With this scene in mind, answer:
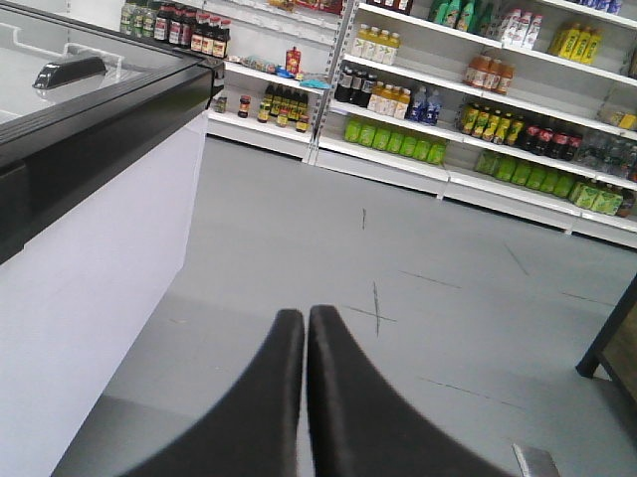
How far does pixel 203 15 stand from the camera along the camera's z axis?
3.135 meters

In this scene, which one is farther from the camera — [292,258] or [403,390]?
[292,258]

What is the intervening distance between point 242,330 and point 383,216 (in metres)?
1.382

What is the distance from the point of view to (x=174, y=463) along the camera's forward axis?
0.063 metres

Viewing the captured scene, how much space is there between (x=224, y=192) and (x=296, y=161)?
0.840 m

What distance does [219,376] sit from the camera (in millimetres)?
1347

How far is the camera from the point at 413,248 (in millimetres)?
2431

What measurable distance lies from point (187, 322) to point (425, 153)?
90.16 inches

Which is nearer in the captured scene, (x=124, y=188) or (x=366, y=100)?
(x=124, y=188)

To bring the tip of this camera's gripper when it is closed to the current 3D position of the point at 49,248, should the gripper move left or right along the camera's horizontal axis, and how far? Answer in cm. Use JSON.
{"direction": "left", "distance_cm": 26.0}

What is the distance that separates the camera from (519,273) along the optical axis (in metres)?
2.487

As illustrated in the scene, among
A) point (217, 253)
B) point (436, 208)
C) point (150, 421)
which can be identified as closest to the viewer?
point (150, 421)

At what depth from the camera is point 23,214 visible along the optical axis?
15.49 inches

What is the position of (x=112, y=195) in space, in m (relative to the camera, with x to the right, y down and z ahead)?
(-0.250, -0.029, 0.631)

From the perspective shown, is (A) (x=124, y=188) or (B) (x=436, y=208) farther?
(B) (x=436, y=208)

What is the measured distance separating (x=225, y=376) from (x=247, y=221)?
3.222 ft

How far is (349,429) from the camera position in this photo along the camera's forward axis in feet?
0.234

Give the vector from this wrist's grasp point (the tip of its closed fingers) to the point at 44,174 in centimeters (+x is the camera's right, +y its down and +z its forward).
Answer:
(-22.1, -6.6, 29.4)

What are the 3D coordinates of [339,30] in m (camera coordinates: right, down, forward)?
(0.203, -1.224, 3.219)

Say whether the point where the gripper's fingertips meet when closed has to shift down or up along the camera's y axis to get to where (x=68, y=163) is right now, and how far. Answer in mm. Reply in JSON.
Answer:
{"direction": "up", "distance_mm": 80}

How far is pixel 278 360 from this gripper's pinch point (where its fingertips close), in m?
0.027

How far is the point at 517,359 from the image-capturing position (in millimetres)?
1796

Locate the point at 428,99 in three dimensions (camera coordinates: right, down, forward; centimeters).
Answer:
(76.3, -75.4, 315.0)

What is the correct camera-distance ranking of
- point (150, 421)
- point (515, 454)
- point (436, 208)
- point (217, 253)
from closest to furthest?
point (150, 421) < point (515, 454) < point (217, 253) < point (436, 208)

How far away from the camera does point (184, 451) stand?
0.066m

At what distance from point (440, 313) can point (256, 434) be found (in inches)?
77.98

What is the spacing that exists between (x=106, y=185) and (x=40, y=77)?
0.538 feet
